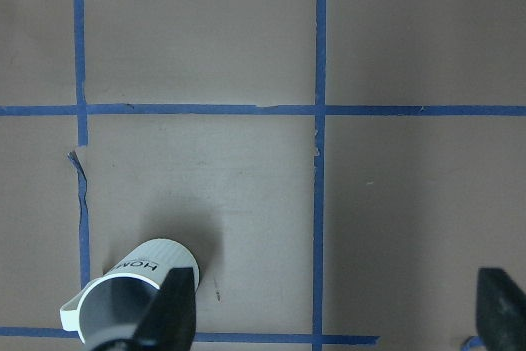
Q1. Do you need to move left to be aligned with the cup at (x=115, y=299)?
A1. Yes.

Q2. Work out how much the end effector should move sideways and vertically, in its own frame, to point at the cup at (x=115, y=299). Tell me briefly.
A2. Move 18.2cm left and 14.4cm down.

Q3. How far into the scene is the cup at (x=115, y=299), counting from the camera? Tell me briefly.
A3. Roughly 42.9cm from the viewpoint.

